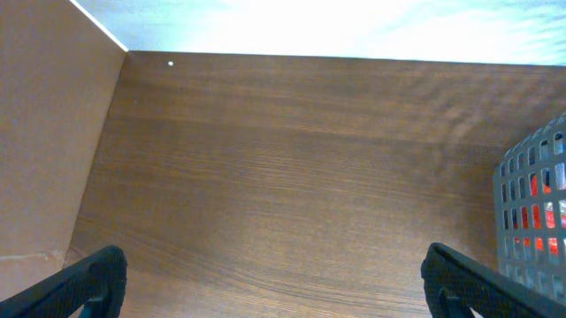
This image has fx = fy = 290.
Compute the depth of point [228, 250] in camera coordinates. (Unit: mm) 474
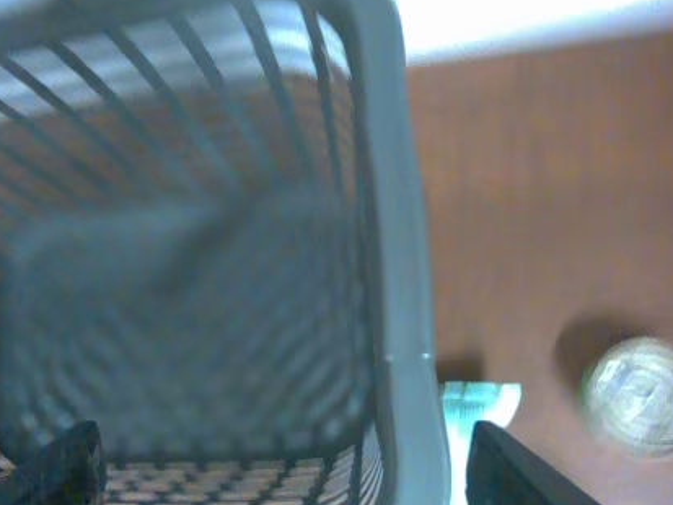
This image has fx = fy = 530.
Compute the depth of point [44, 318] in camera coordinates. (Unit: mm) 443
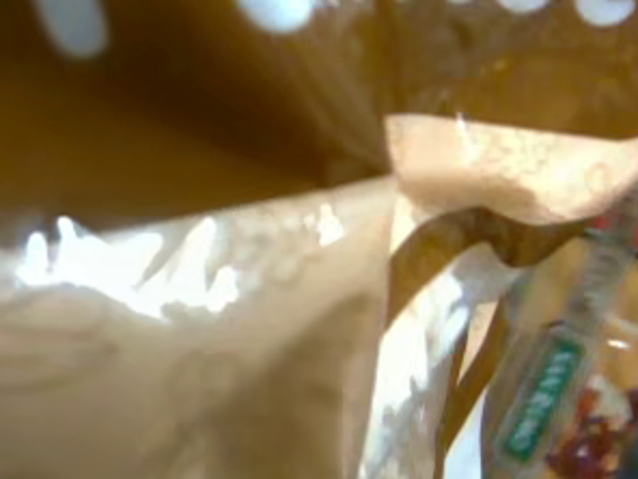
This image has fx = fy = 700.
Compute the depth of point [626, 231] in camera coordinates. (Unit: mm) 419
